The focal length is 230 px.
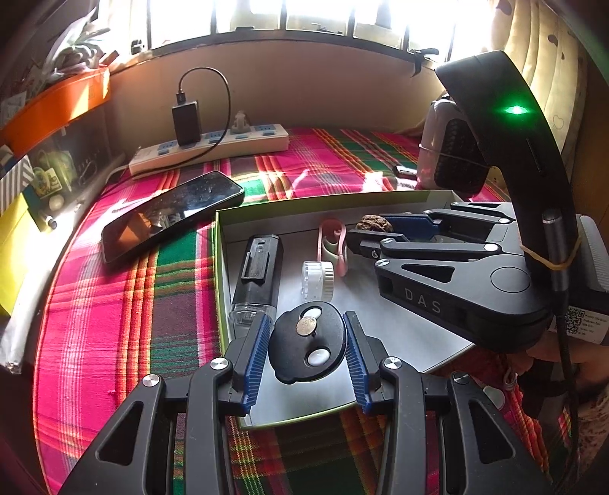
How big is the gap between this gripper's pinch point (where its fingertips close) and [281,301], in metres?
0.030

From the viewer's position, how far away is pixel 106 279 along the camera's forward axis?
15.5 centimetres

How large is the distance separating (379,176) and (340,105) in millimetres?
258

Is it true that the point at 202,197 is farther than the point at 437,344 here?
Yes

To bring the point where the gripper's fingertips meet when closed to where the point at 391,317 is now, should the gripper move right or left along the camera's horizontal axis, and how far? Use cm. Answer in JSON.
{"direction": "right", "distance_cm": 6.1}

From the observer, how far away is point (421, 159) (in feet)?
0.852

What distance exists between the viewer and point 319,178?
0.907ft

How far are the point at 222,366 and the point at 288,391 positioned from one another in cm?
5.9

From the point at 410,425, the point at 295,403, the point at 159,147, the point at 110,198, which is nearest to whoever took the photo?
the point at 410,425

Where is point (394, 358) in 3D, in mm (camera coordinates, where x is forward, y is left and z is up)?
(78, -34, -37)

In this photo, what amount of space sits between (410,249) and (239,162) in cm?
27.0

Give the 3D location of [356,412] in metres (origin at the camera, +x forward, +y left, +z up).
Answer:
(0.111, -0.029, -0.087)

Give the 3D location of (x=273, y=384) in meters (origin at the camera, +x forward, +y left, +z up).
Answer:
(0.120, 0.017, -0.071)

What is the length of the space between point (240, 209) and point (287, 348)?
0.356ft

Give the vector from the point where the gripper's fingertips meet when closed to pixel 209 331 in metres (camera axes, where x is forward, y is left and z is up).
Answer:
(0.009, 0.062, -0.012)

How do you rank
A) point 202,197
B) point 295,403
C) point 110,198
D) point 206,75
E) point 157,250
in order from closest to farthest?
point 295,403 → point 157,250 → point 202,197 → point 110,198 → point 206,75

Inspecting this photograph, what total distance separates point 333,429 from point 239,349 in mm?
73

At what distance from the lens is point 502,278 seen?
0.062 meters

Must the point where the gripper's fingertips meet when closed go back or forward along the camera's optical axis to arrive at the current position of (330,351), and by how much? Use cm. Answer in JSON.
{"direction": "back", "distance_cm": 3.2}

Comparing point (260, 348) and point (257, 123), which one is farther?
point (257, 123)

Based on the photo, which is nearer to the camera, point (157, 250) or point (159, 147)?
point (157, 250)

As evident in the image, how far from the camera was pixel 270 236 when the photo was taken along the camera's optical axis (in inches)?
6.63

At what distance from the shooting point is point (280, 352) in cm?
10.7

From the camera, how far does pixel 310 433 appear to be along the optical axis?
0.102 metres

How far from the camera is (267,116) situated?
416mm

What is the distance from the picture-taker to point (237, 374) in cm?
7.3

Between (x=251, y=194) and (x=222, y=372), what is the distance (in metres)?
0.205
